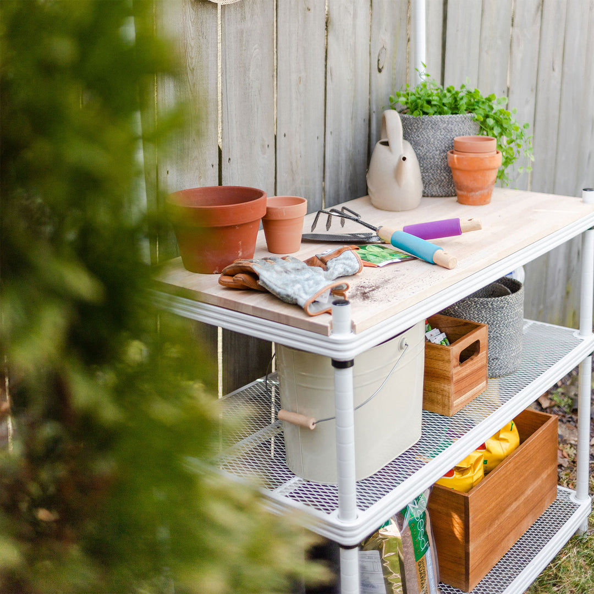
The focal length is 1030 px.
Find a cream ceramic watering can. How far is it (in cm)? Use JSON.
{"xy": [393, 169], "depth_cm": 240.9}
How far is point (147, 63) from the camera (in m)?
0.946
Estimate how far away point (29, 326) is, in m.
0.948
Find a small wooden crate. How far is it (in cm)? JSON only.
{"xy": [455, 364], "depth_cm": 220.6}
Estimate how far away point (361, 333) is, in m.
1.755
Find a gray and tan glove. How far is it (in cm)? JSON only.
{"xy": [297, 278], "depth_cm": 187.1}
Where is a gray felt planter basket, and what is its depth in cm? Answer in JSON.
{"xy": [498, 320], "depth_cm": 239.0}
